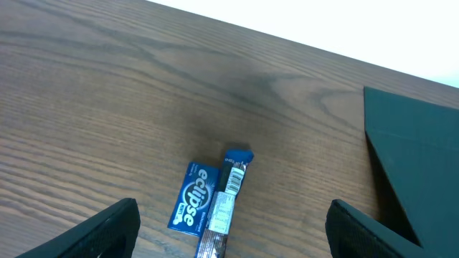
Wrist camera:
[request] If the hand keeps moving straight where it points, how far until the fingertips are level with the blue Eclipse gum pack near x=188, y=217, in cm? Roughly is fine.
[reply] That'd be 11 cm.
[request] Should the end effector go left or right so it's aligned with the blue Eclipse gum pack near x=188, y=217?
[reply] Left, judging by the image.
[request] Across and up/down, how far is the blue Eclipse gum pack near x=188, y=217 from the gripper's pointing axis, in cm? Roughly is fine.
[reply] The gripper should go 5 cm to the left and 12 cm down.
